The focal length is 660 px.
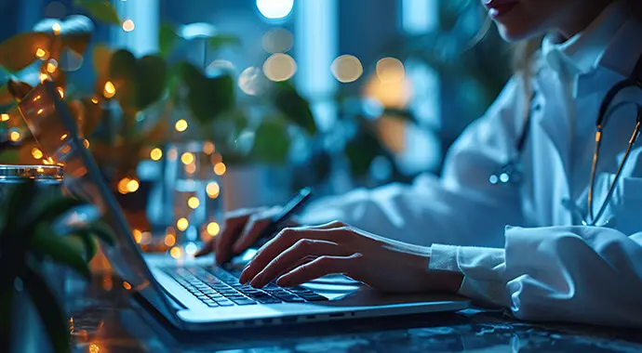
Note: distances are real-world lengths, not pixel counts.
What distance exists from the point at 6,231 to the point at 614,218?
70cm

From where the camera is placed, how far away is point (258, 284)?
25.7 inches

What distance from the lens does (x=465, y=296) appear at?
66 cm

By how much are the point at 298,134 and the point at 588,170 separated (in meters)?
0.87

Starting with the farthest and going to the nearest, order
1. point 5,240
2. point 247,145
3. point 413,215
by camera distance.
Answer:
point 247,145
point 413,215
point 5,240

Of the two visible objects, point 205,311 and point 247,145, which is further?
point 247,145

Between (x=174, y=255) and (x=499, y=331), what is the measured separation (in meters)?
0.58

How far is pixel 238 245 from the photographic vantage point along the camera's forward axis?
870 millimetres

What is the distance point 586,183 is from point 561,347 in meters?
0.47

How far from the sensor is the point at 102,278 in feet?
2.75

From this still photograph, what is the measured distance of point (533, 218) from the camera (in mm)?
1121

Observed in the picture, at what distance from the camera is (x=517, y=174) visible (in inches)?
40.5

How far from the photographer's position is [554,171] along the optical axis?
1.06m

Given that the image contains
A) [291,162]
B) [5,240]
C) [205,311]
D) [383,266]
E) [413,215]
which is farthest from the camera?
[291,162]

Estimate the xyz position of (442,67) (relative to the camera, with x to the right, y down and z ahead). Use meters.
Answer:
(0.41, -0.37, 2.20)

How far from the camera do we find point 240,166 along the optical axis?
4.63 feet

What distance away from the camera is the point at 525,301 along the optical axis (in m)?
0.61

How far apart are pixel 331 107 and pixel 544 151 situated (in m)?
1.06

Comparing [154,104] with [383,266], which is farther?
[154,104]

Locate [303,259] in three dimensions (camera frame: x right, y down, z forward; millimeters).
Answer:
(-18, 87, 685)

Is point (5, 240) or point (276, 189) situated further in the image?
point (276, 189)

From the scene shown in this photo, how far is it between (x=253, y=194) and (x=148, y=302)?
760 millimetres

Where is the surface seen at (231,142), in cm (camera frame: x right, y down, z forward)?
(-19, -7, 142)
